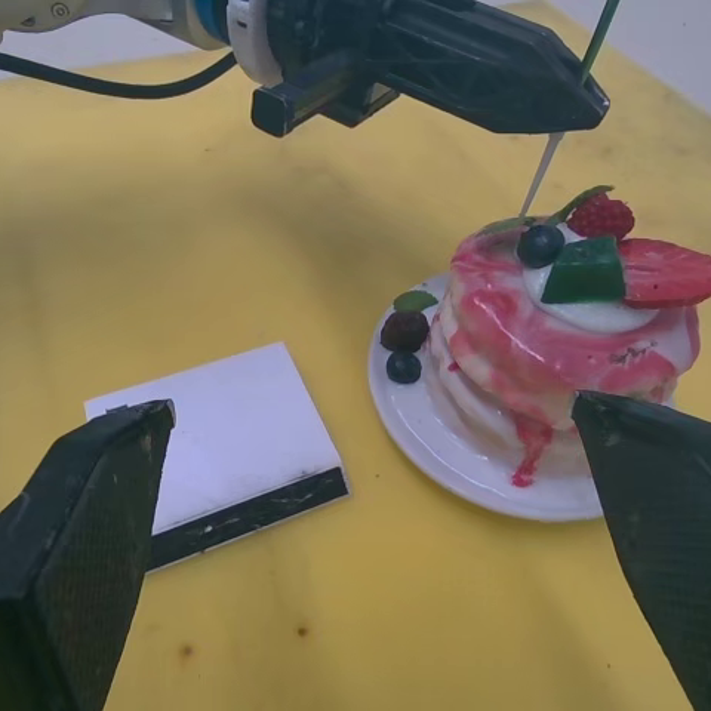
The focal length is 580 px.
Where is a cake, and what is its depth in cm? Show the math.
Pixel: (565, 304)
Endpoints: (486, 450), (632, 214)
Span in pixels = √((632 - 486)² + (450 - 214)²) = 278 px
True span ≈ 9.1 cm
Distance from the camera = focal length · true span / span in pixels = 580 · 9.1 / 278 = 19.0 cm
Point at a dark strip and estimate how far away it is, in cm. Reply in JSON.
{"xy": [215, 529], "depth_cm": 19.9}
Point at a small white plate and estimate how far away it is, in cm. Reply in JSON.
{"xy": [430, 433], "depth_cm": 22.0}
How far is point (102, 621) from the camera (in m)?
0.07
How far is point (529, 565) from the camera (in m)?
0.20
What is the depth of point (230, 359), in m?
0.25
